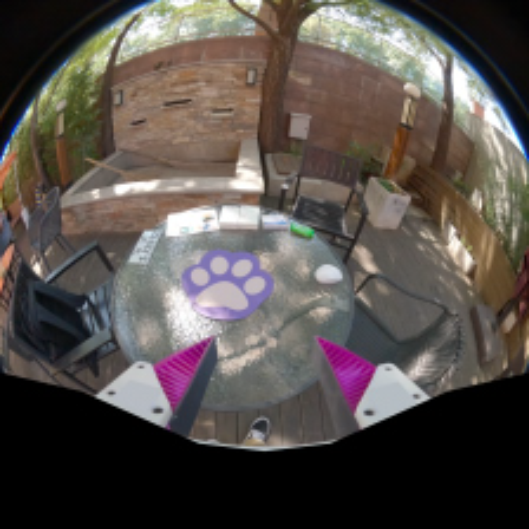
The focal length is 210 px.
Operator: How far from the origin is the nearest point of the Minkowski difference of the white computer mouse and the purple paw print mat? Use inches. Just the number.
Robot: 5.3
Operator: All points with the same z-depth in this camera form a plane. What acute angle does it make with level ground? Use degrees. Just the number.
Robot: 44
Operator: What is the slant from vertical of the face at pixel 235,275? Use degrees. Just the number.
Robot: 87
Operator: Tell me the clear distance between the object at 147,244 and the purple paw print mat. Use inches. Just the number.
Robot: 5.6
